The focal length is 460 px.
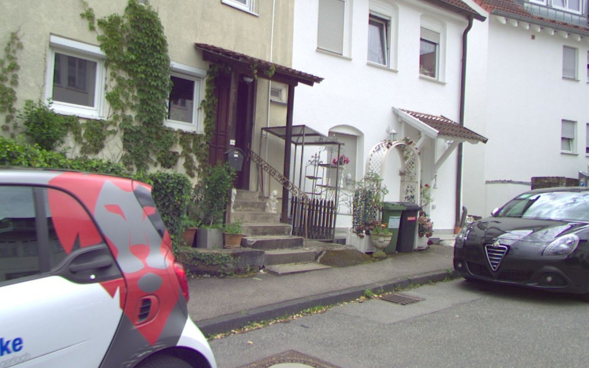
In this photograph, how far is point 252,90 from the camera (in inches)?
355

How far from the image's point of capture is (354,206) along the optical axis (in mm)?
8829

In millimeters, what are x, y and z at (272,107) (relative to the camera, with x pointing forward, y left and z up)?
(9302, 456, 1491)

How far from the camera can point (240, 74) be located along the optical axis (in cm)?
880

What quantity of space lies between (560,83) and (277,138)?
13875 mm

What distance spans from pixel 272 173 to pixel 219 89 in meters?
1.93

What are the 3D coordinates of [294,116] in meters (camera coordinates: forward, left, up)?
(9.74, 0.01, 1.37)

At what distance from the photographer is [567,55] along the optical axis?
1876cm

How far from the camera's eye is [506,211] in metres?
7.79

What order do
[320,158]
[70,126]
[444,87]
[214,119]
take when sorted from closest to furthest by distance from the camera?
[70,126] < [214,119] < [320,158] < [444,87]

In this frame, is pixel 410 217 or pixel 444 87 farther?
pixel 444 87

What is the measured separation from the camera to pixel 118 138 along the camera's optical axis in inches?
275

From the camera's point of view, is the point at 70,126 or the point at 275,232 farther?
the point at 275,232

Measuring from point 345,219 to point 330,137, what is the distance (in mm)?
2386

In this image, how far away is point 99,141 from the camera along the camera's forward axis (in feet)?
22.0

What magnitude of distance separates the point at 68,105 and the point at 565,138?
17896 millimetres

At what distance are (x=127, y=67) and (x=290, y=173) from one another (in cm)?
328

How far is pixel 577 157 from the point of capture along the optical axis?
18.8 meters

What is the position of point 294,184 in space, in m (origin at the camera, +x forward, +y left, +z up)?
(8.11, 0.02, 0.00)

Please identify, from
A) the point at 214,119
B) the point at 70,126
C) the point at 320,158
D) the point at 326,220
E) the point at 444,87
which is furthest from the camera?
the point at 444,87

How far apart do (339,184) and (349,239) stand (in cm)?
114

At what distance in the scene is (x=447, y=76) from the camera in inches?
504

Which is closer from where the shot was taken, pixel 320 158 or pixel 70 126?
pixel 70 126
